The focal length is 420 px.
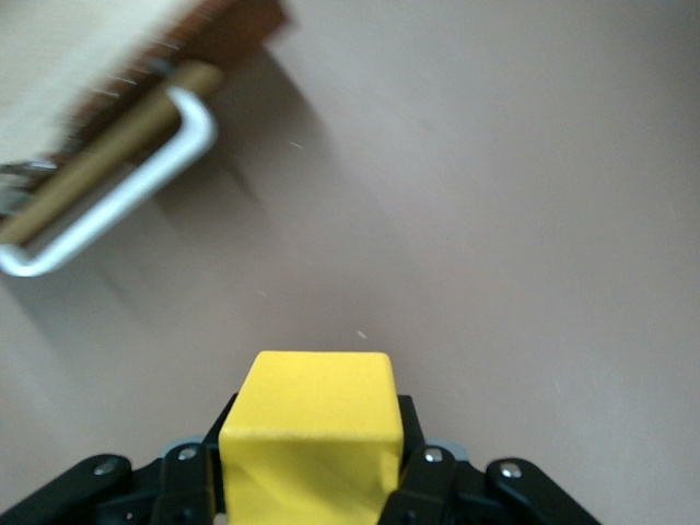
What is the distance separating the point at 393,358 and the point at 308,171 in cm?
19.3

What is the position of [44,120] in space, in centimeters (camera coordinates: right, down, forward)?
(-20.9, -9.7, 28.4)

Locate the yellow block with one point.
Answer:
(311, 428)

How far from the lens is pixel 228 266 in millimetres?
406

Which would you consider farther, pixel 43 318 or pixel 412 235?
pixel 43 318

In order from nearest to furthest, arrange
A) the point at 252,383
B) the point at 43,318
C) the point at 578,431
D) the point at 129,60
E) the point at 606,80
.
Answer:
1. the point at 252,383
2. the point at 129,60
3. the point at 606,80
4. the point at 578,431
5. the point at 43,318

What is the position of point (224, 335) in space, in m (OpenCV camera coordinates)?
(-0.125, 0.070, 0.414)

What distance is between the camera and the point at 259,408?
128mm

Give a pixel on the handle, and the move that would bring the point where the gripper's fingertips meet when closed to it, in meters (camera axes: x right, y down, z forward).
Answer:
[121, 202], offset (-0.134, -0.098, 0.100)

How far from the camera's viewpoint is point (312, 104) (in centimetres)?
38.4

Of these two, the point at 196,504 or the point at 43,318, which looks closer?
the point at 196,504

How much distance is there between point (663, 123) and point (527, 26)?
14.4 cm

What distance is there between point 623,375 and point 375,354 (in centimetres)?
33.8

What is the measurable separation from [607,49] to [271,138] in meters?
0.303

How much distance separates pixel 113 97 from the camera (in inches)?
8.97

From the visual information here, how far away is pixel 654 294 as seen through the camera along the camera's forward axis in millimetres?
377

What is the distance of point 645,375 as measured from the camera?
385 mm

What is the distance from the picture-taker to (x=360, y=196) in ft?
1.278

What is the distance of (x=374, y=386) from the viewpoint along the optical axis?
0.453 ft
